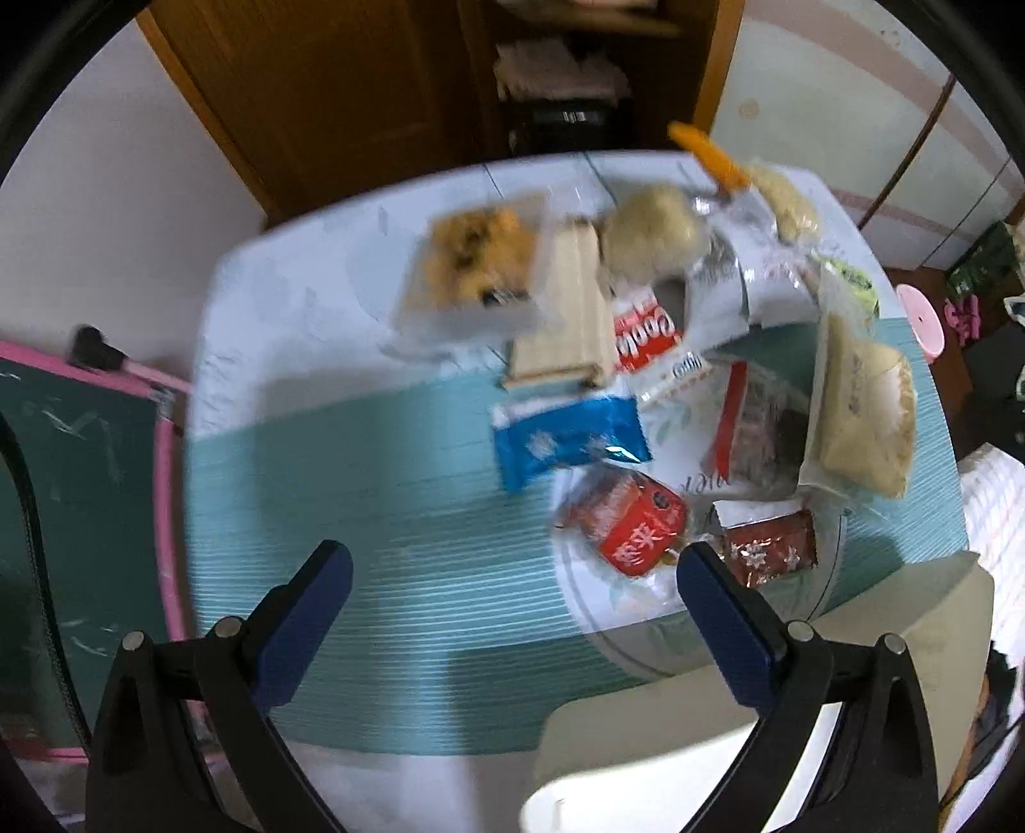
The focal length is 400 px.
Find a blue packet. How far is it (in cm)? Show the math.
Pixel: (539, 435)
Opposite edges: (495, 451), (638, 417)
Apparent size = sqrt((638 - 495)^2 + (451 - 417)^2) = 147 px
Real size: about 7.8 cm
Distance = focal length * real size / apparent size = 400 * 7.8 / 147 = 21.2 cm
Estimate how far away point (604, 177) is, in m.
0.274
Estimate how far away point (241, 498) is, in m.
0.224
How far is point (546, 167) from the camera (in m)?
0.282
